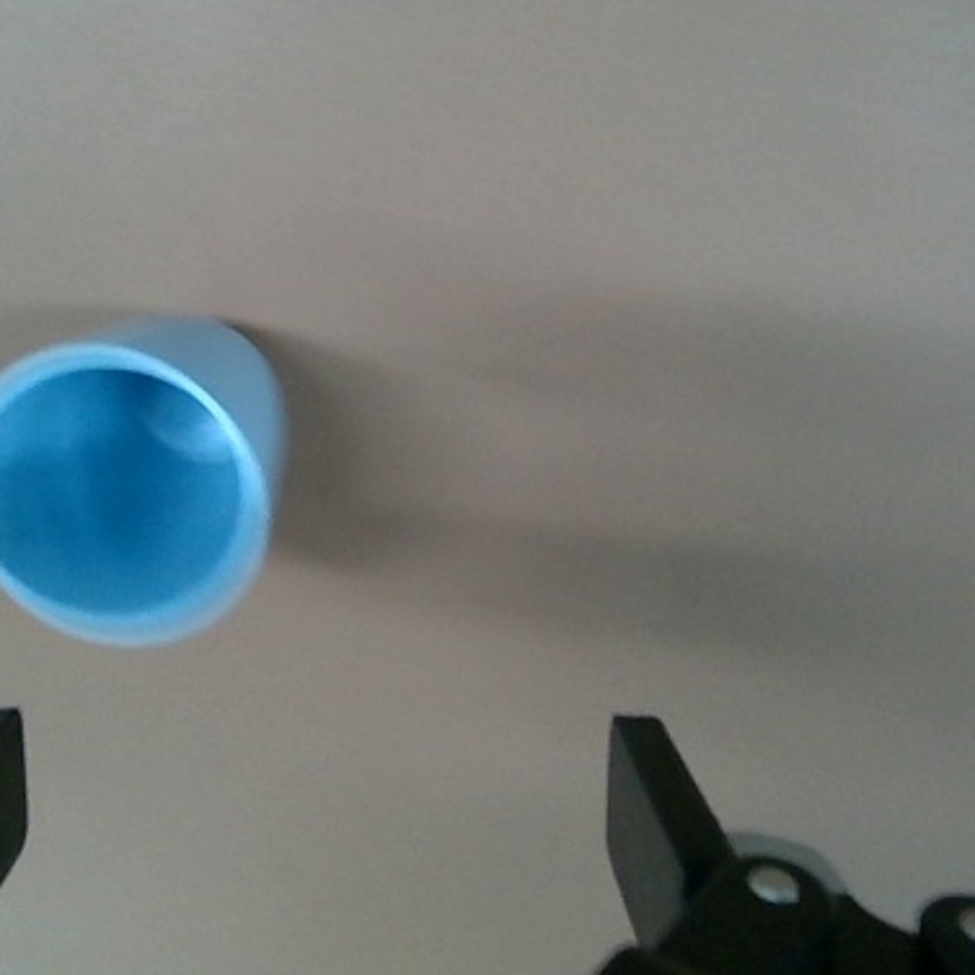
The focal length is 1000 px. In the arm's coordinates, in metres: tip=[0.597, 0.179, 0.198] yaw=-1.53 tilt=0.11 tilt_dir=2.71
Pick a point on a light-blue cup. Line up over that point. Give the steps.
Light-blue cup: pixel (117, 461)
Spot straight below the gripper: (384, 423)
Offset right in the picture ≈ -0.088 m
Offset up in the picture ≈ -0.006 m
Picture right, in the arm's axes = (cos(yaw), sin(yaw)) = (cos(-1.53), sin(-1.53)) = (0.041, -0.999)
Picture up, in the arm's axes = (-sin(yaw), cos(yaw)) = (0.999, 0.041)
Move = offset right × picture right + offset up × picture up = -0.088 × (0.041, -0.999) + (-0.006) × (0.999, 0.041) = (-0.010, 0.088) m
Target = tip + move = (0.597, 0.179) + (-0.010, 0.088) = (0.587, 0.267) m
Distance to move = √((-0.010)² + 0.088²) = 0.089 m
Lined up to begin with (within 0.02 m)? 0.089 ≥ 0.02, so no
